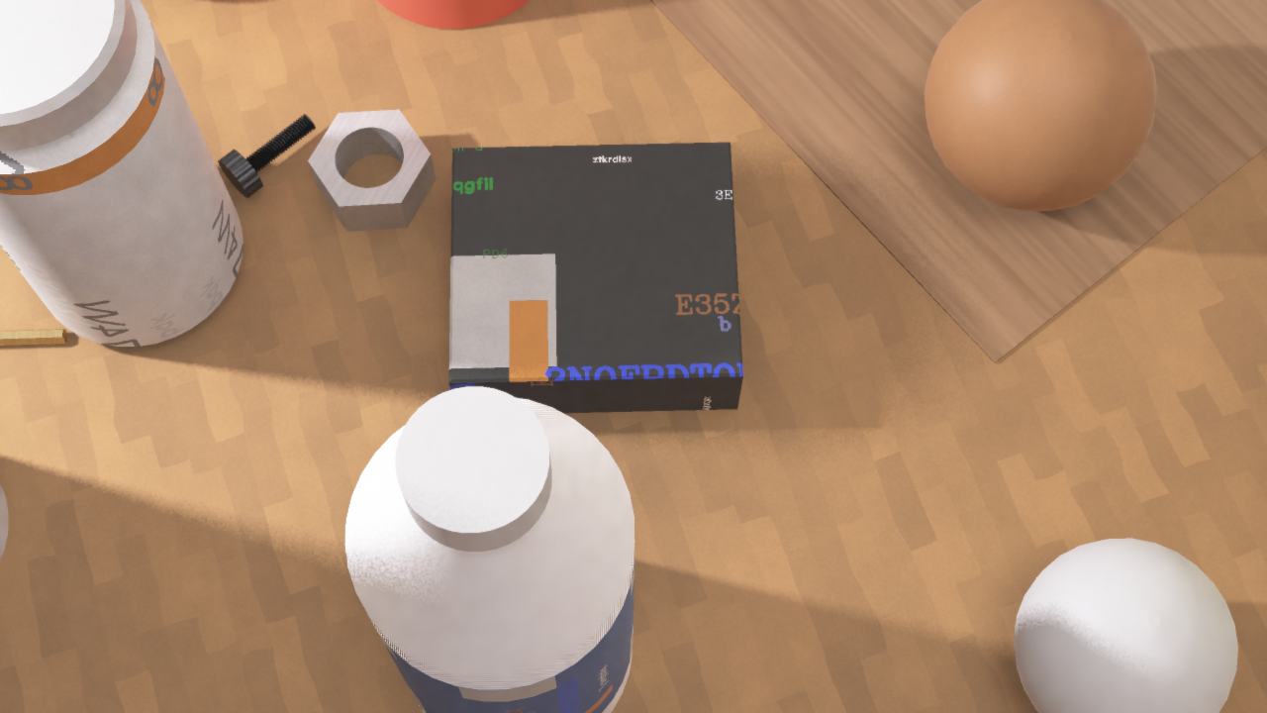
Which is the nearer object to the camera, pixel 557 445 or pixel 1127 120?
pixel 557 445

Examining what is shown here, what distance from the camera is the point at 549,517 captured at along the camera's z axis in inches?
13.93

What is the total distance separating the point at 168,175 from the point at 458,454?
0.519 feet

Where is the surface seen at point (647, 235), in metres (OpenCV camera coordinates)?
(0.004, -0.035, 0.503)

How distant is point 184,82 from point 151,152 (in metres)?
0.123

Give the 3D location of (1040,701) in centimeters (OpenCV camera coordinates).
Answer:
(10.5, 8.9, 44.9)

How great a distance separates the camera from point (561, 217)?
505mm

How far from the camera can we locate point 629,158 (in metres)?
0.513

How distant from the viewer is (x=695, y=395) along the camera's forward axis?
0.501 metres

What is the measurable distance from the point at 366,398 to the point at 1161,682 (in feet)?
0.773

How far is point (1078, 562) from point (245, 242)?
0.864ft

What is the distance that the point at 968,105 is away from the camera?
1.614ft

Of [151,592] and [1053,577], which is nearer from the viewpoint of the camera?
[1053,577]

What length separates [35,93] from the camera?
399 millimetres

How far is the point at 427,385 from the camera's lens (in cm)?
51.5

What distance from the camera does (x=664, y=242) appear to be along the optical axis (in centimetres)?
50.2

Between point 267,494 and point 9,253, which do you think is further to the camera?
point 267,494
